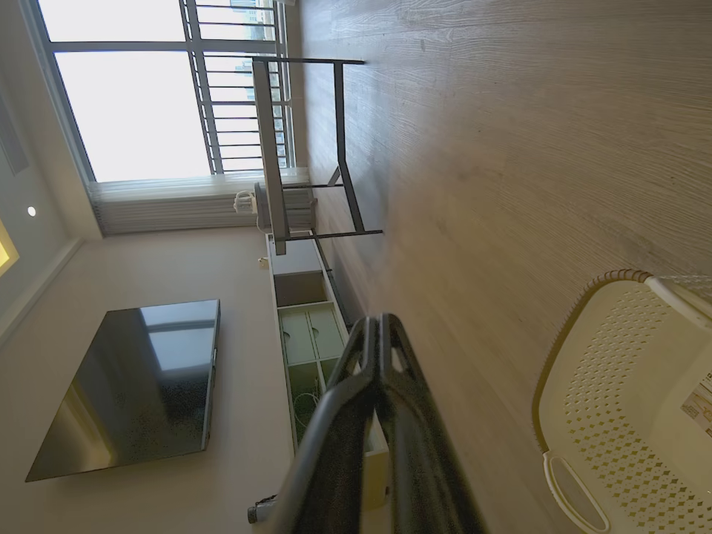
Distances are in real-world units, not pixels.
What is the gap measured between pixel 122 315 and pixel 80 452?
94.1 centimetres

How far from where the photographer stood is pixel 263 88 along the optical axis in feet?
4.41

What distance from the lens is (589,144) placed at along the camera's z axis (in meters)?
0.53

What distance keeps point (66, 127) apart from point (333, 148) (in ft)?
7.88

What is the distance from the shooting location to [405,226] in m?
1.34

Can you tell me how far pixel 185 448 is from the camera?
1563 millimetres

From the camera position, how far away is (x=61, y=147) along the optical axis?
9.972ft

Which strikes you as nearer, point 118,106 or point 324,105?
point 324,105

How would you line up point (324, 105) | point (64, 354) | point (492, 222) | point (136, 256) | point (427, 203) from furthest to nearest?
point (136, 256) → point (324, 105) → point (64, 354) → point (427, 203) → point (492, 222)

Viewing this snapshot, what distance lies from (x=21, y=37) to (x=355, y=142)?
274.1 centimetres

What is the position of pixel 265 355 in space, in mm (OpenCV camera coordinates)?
(-527, 520, 2186)

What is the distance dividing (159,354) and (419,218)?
1640 mm

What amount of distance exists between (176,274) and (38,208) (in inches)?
49.29

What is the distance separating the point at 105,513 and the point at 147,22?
3.47m

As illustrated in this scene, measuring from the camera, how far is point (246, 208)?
3347mm

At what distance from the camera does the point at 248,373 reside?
207.2 cm

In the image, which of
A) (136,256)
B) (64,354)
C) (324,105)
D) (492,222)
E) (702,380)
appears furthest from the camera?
(136,256)

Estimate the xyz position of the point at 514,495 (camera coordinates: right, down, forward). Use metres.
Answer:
(0.364, 0.525, 0.819)

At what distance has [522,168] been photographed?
27.01 inches

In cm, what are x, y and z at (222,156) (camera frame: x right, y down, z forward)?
(-130.8, -108.9, 367.6)

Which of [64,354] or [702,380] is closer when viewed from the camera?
[702,380]

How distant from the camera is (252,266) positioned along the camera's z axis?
303.0 centimetres

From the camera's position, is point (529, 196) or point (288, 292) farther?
point (288, 292)
